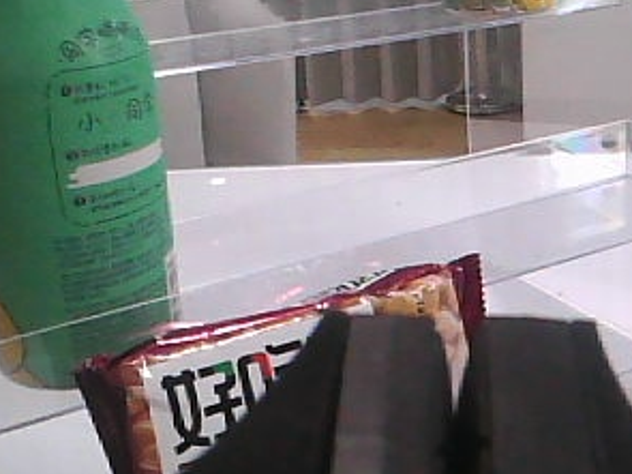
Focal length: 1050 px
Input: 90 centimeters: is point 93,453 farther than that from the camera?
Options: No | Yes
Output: No
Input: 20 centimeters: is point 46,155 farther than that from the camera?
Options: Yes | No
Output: Yes
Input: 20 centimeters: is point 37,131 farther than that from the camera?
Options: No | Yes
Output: Yes
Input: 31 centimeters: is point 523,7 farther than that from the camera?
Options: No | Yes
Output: Yes
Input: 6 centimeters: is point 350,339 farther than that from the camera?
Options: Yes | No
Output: Yes
